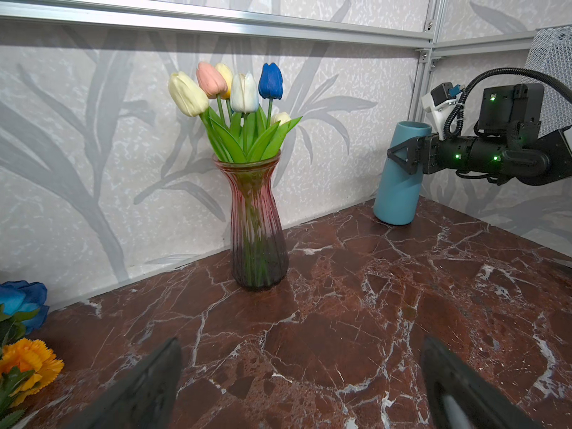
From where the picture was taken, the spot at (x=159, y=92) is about 41 cm away.
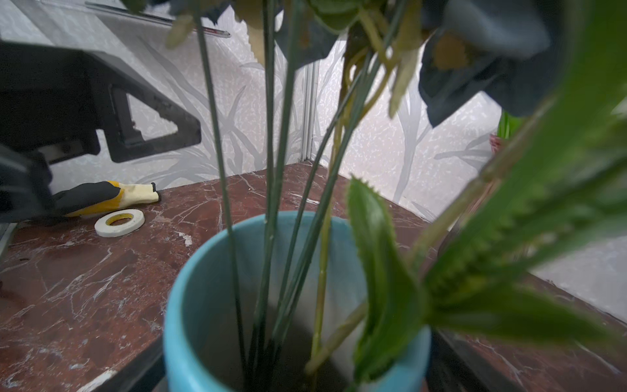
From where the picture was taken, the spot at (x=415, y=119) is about 54 cm away.
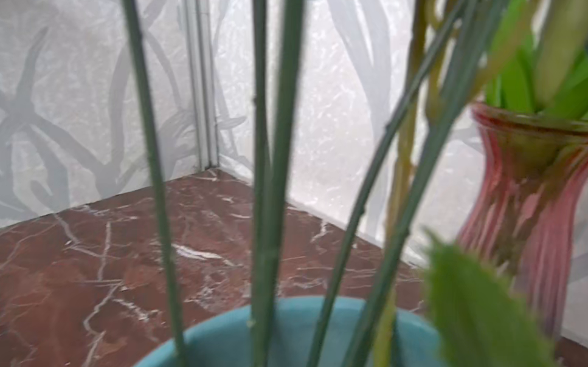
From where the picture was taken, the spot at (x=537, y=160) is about 25 cm away.
